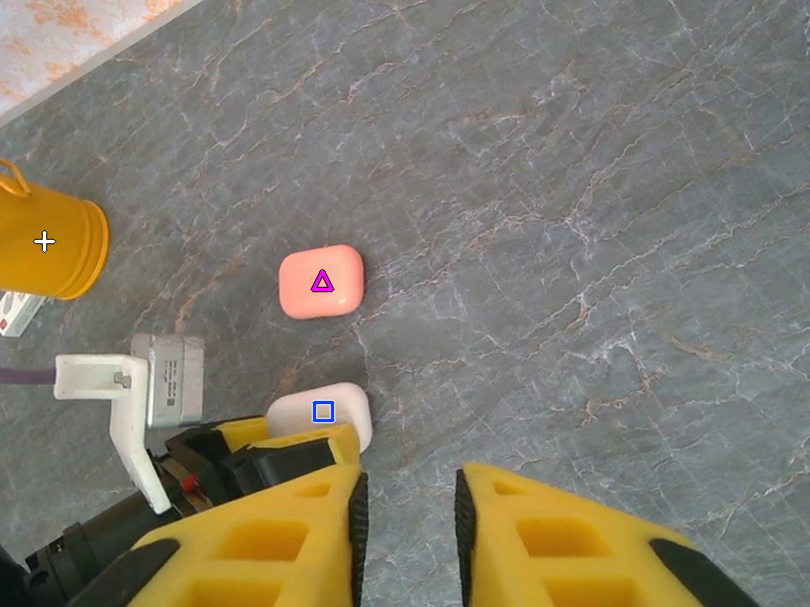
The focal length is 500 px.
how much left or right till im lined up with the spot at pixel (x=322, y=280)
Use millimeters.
left 56 mm
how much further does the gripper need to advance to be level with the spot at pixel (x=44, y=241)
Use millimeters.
296 mm
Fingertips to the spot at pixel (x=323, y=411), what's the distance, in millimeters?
201 mm
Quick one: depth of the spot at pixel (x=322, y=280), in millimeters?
312 mm
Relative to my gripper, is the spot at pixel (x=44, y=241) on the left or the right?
left
